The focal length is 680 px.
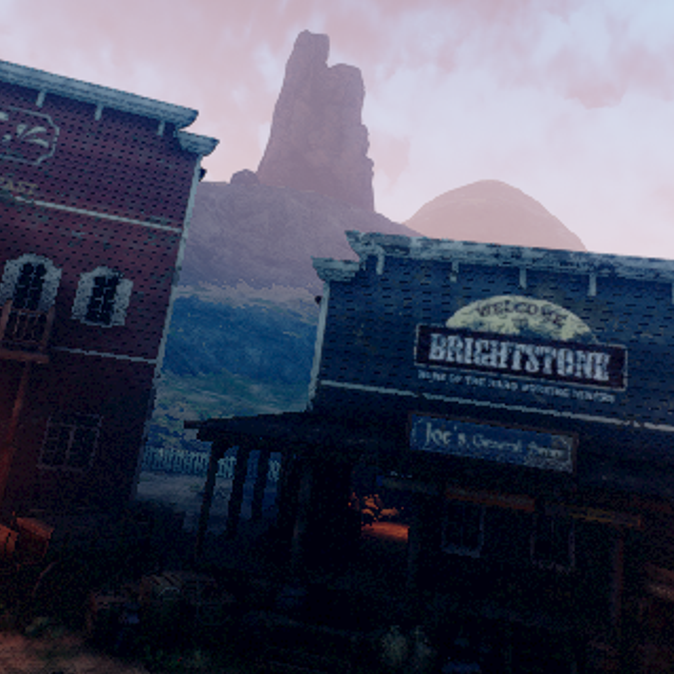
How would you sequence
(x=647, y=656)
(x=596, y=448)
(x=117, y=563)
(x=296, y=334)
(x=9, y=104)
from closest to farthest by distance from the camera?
(x=647, y=656), (x=117, y=563), (x=596, y=448), (x=9, y=104), (x=296, y=334)

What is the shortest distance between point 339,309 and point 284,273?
2423 inches

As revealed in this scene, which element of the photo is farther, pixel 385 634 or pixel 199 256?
pixel 199 256

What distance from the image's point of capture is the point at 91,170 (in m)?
20.0

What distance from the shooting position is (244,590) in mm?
15688

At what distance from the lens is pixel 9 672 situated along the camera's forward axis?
1198 centimetres

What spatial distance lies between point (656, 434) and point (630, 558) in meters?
2.75

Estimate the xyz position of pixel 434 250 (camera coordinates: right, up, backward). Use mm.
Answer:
(2517, 2315, -17302)

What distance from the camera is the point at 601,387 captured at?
16577 millimetres

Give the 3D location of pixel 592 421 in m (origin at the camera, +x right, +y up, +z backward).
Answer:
(6.02, -1.83, -16.54)

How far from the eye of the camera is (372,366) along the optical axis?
1753 cm

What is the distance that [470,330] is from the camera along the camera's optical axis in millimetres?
17176

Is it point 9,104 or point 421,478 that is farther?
point 9,104

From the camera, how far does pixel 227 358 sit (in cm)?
5640

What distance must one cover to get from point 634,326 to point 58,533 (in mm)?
13429

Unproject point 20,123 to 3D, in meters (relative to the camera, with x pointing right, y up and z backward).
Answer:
(-9.42, 6.38, -19.32)

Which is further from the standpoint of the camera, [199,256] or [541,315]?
[199,256]

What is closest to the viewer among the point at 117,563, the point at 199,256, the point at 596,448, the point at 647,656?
the point at 647,656

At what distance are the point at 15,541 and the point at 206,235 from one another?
217 feet

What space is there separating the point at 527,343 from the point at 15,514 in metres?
12.0

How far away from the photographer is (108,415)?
20.2 meters

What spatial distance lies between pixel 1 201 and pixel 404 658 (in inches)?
611

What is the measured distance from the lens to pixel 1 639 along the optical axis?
13.2 meters
